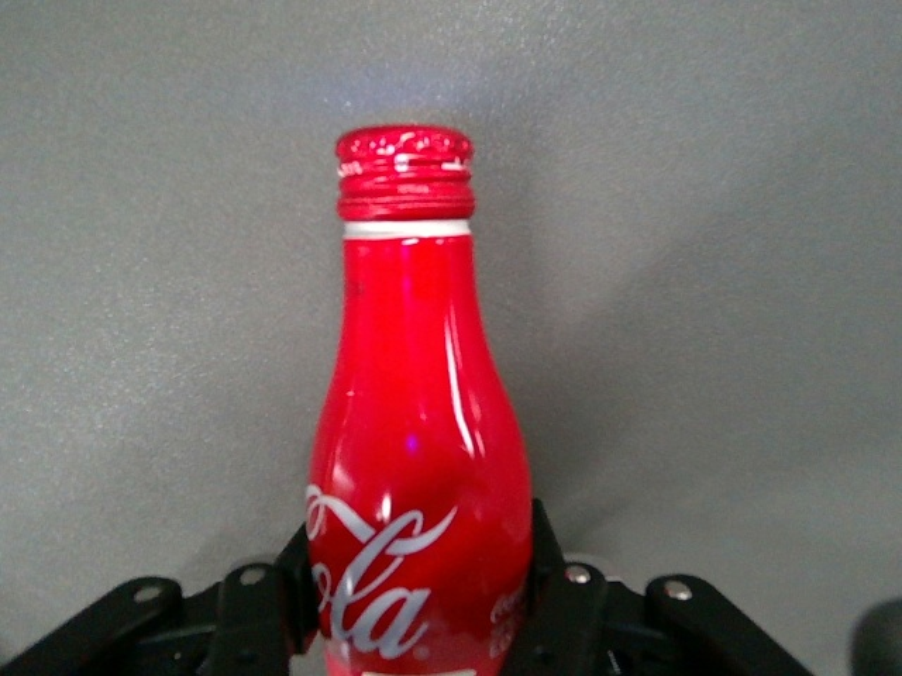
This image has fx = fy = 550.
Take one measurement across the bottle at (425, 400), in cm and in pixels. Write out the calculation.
True size: about 3.8 cm
Edge pixels: (326, 400), (508, 400)
Size in pixels = 508 - 326 = 182 px
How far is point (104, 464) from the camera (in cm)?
14.4
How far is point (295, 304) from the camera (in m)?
0.138
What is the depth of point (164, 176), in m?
0.131
